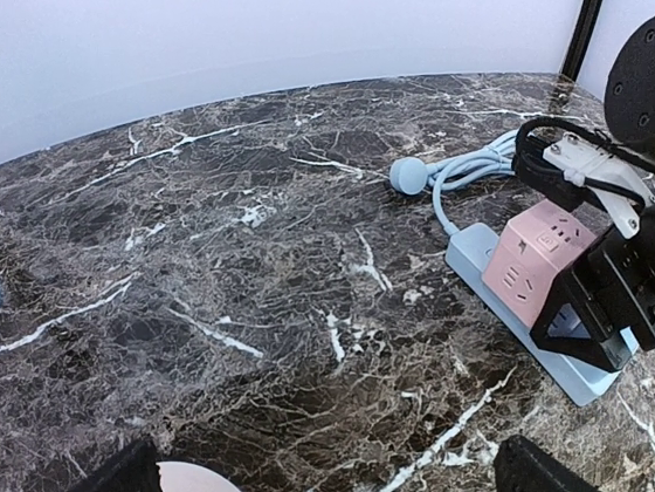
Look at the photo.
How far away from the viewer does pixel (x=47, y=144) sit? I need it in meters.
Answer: 0.474 meters
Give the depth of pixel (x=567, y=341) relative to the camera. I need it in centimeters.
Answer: 22.3 centimeters
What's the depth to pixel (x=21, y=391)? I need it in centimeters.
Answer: 23.1 centimeters
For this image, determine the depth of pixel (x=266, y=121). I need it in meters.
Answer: 0.480 meters
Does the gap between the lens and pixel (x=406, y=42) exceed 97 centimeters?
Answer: no
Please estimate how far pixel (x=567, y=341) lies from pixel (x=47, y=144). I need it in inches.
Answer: 25.6 inches
